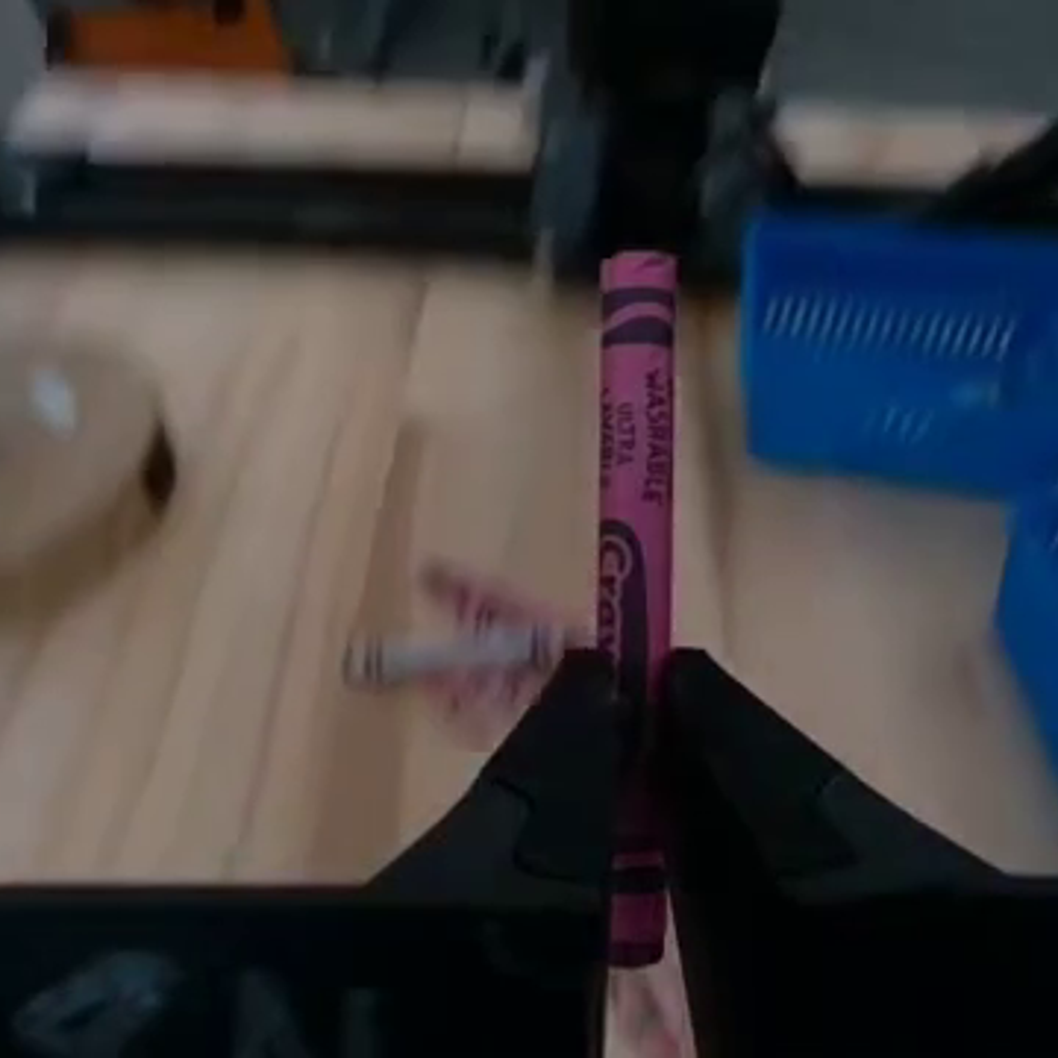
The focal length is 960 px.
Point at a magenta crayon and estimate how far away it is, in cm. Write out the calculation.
Position in the image: (636, 274)
Edges: (629, 965), (638, 254)
Span in pixels = √((638 − 629)² + (965 − 254)²) = 711 px
True span ≈ 7.7 cm
Distance from the camera = focal length × true span / span in pixels = 960 × 7.7 / 711 = 10.4 cm
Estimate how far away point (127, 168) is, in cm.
53.2
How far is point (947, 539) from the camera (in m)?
0.39
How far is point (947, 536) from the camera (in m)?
0.39
